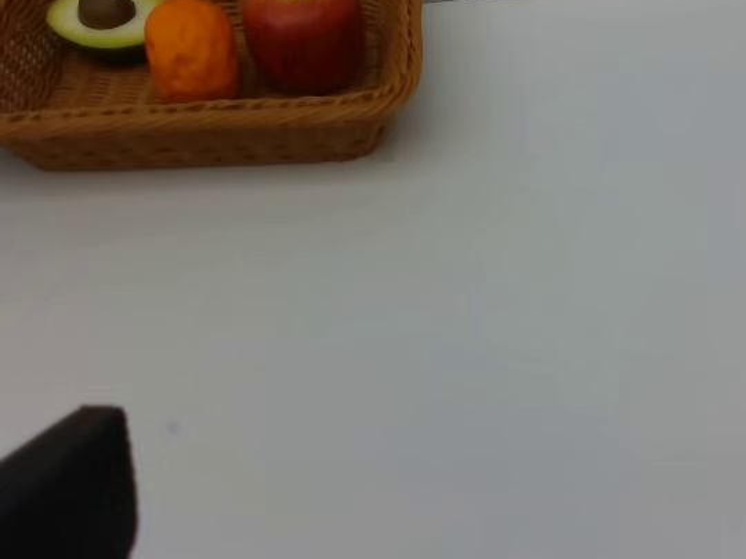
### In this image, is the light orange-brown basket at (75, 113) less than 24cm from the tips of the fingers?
No.

